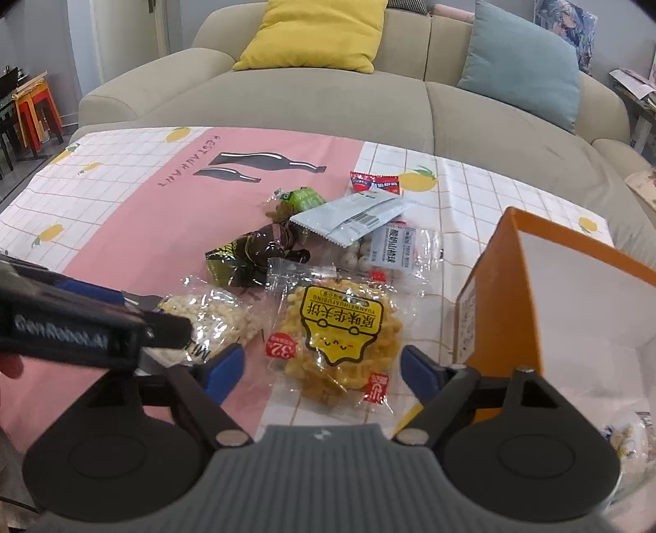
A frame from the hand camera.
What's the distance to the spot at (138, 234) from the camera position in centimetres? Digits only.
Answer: 31.9
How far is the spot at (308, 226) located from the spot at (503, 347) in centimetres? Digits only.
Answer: 18.4
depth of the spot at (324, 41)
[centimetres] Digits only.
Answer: 74.9
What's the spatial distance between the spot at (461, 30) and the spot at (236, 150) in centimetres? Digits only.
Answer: 102.8
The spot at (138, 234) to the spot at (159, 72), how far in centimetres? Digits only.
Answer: 82.8
